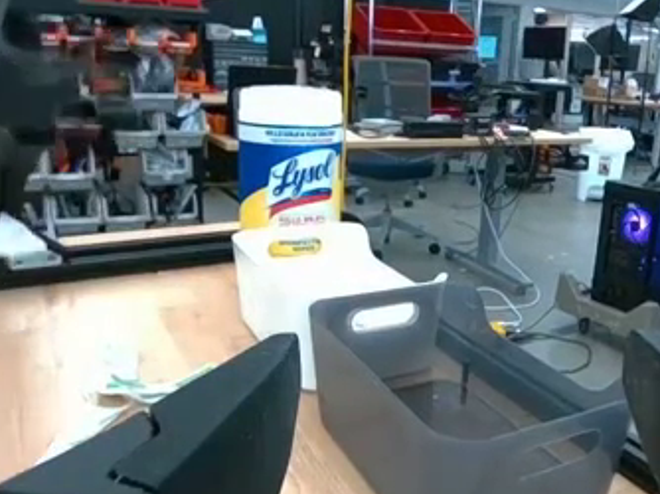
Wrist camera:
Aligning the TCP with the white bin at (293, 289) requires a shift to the left.
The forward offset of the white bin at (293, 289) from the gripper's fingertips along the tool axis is 39.0 cm.
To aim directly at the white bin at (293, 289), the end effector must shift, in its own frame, down.
